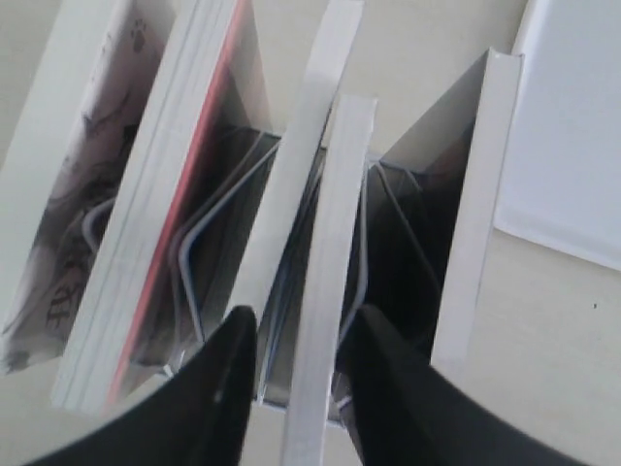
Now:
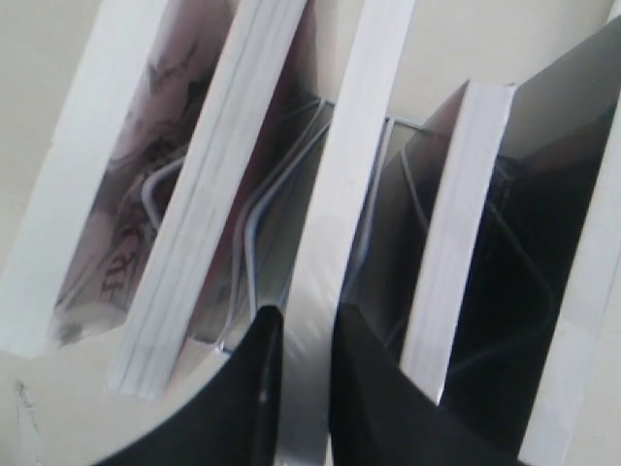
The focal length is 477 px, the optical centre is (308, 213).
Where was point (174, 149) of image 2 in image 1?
[111, 186]
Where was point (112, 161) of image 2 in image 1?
[51, 201]
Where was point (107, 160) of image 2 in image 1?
[46, 201]
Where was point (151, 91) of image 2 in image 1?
[87, 137]
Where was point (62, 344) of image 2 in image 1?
[9, 370]
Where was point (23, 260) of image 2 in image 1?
out of view
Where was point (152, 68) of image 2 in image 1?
[87, 117]
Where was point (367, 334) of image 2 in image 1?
on the gripper
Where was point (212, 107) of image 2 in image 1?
[141, 149]
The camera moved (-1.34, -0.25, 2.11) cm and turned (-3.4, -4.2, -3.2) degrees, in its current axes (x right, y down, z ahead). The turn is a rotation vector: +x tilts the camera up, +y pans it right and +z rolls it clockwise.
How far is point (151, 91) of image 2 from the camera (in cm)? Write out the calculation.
Match in image 1: (87, 137)
Lens distortion: small
Corrected for the turn = (87, 137) rotated by (3.4, 4.2, 3.2) degrees = (131, 99)
Parallax in x = 131 - 151 = -20 px
Pixels from centre = 131 - 308 = -177 px
Depth = (focal length * move right - pixels from centre * move ahead) / parallax = (477 * (-1.34) - (-177) * 2.11) / (-20) = (-639.18 - (-373.47)) / (-20) = -265.71 / (-20) = 13.3 cm
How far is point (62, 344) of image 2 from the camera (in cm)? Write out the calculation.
Match in image 1: (9, 370)
Lens distortion: small
Corrected for the turn = (9, 370) rotated by (3.4, 4.2, 3.2) degrees = (53, 319)
Parallax in y = 319 - 344 = -25 px
Pixels from centre = 319 - 213 = 106 px
Depth = (focal length * move down - pixels from centre * move ahead) / parallax = (477 * (-0.25) - 106 * 2.11) / (-25) = (-119.25 - 223.66) / (-25) = -342.91 / (-25) = 13.7 cm
